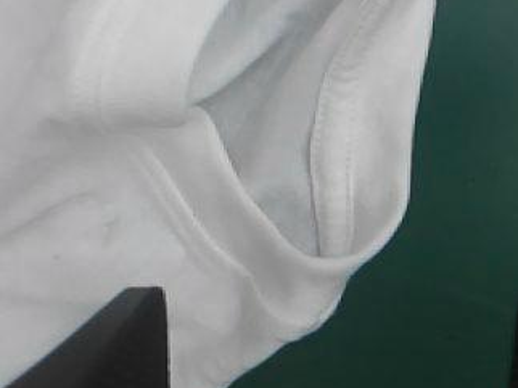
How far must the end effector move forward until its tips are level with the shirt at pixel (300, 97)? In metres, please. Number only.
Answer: 0.088
